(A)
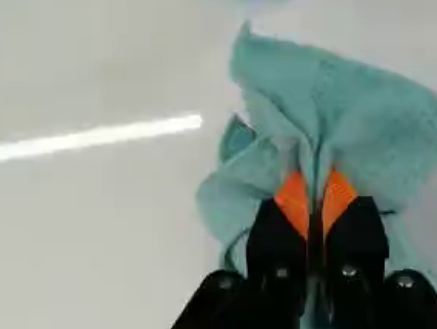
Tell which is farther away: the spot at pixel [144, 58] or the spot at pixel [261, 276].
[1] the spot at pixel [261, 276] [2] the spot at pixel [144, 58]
2
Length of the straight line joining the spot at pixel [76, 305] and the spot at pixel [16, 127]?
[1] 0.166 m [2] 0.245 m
1
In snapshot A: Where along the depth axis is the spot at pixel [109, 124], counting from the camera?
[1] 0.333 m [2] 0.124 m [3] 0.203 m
1
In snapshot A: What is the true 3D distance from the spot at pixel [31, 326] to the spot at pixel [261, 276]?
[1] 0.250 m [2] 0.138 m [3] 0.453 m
1
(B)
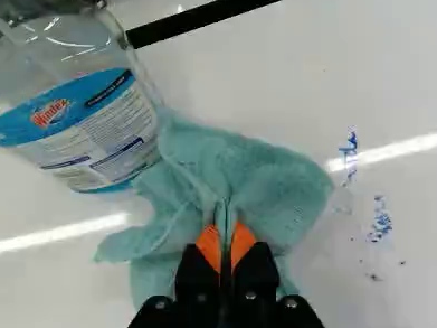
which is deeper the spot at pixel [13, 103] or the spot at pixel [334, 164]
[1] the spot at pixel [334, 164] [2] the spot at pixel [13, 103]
1
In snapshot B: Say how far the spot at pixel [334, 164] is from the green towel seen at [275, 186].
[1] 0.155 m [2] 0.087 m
2
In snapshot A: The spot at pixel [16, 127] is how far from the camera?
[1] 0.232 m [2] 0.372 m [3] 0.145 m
2
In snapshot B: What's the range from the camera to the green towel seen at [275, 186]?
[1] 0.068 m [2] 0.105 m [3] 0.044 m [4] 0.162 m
4
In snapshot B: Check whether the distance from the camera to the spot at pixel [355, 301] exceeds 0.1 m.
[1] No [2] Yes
2
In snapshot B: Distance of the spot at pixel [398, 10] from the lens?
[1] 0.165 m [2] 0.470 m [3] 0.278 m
3
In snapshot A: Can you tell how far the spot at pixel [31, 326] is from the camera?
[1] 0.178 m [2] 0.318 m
2
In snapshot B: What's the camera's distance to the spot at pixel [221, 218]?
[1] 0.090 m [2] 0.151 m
2
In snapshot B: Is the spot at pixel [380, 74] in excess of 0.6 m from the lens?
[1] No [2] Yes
1
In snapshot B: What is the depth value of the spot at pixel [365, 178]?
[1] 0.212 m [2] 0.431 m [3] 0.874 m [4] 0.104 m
1
